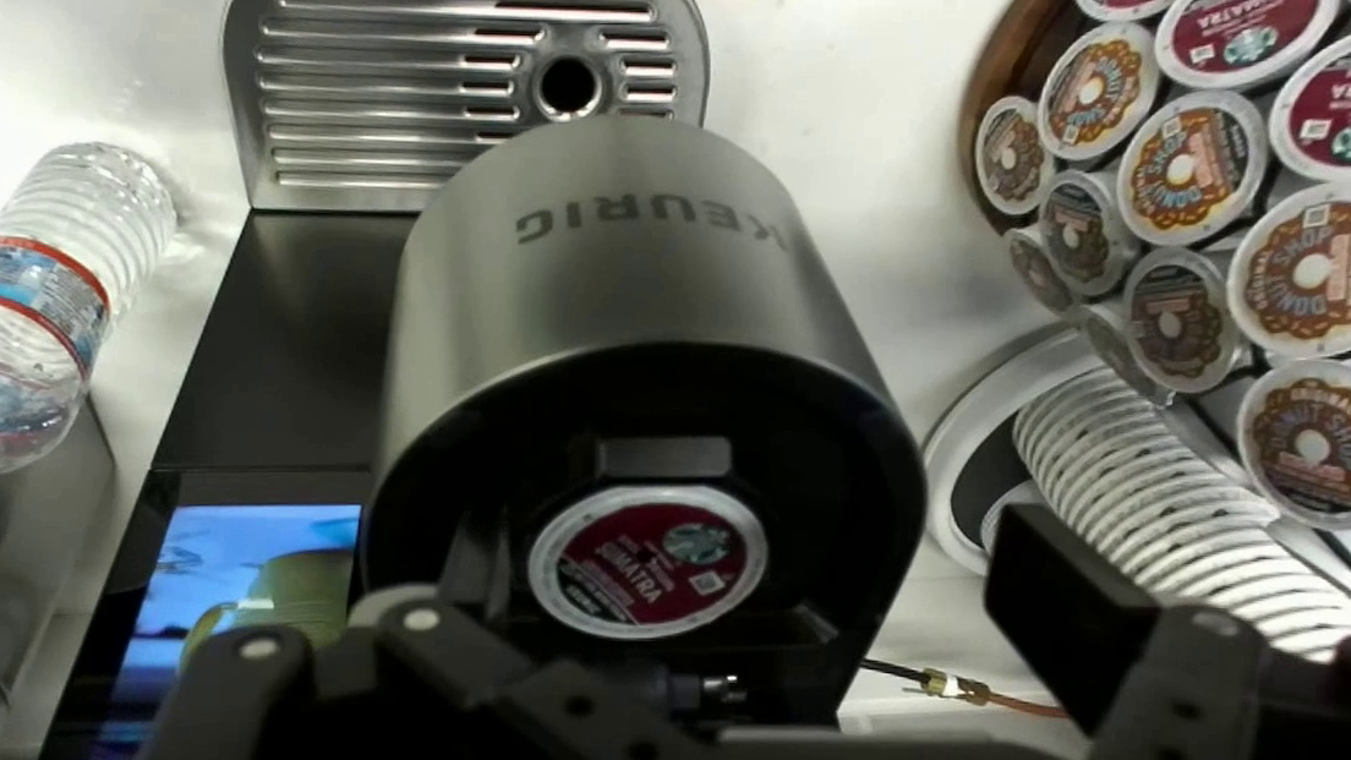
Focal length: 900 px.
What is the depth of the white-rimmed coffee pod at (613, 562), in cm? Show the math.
Real span ≈ 5.1 cm
Edge pixels: (526, 562), (766, 562)
Apparent span = 766 - 526 = 240 px
Depth = focal length · real span / apparent span = 900 · 5.1 / 240 = 19.1 cm
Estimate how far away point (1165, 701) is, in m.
0.092
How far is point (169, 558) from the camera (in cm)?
25.8
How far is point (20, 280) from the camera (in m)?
0.323
